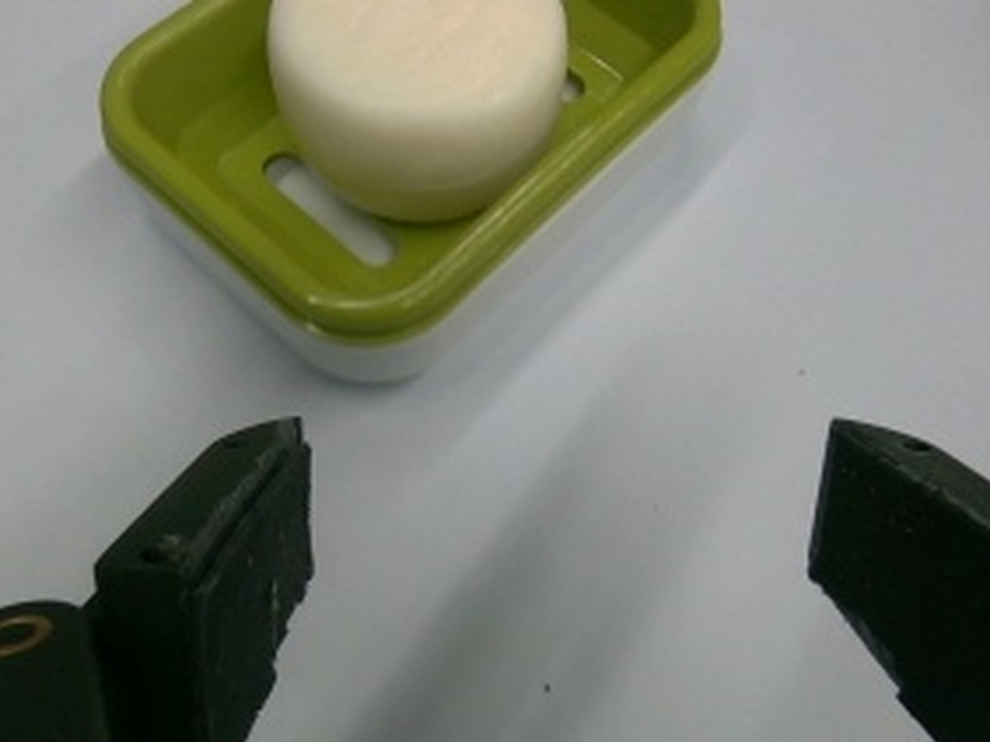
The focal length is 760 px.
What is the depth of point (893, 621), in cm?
8.3
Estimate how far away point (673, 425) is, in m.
0.183
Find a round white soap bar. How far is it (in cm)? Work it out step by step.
Position in the image: (418, 78)
Opposite edges: (281, 110), (557, 110)
Span in pixels = 557 - 281 = 276 px
Real span ≈ 5.8 cm
Depth = focal length · real span / span in pixels = 760 · 5.8 / 276 = 16.0 cm
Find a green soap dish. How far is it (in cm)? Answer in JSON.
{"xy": [365, 309], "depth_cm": 14.6}
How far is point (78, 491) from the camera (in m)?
0.167
